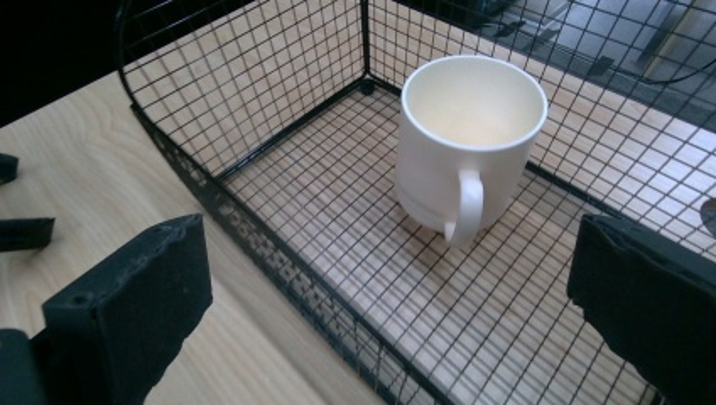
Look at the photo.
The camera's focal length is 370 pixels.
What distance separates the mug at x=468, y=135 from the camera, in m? 0.265 m
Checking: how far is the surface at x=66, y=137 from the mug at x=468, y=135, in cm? 37.7 cm
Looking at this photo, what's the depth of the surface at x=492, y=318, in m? 0.232 m
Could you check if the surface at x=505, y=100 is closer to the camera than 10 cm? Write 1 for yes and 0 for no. 0
